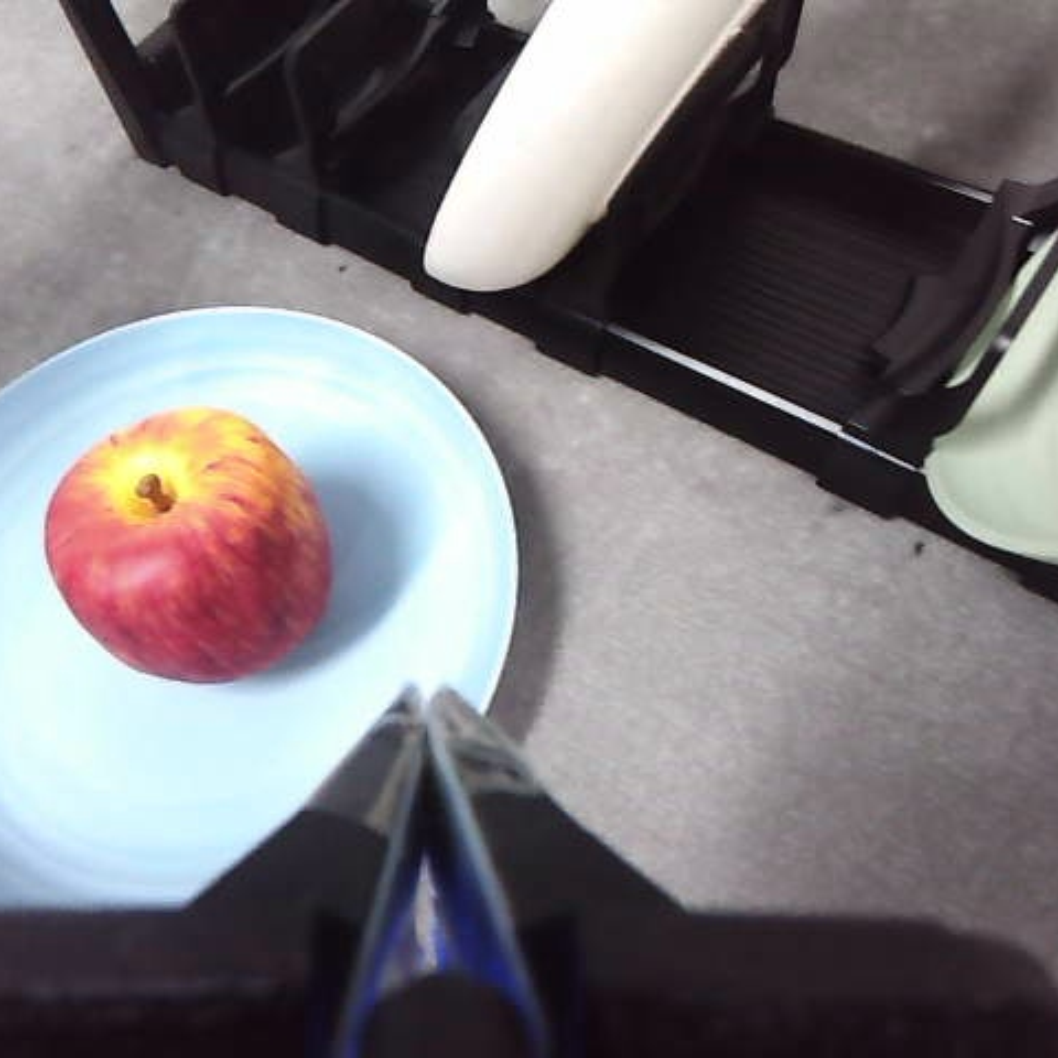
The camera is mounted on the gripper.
Does the left half of the photo contain less or more of the apple than the right half? Format: JSON
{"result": "more"}
Once the photo is flipped top to bottom, which side of the frame holds the apple, left or right? Format: JSON
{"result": "left"}
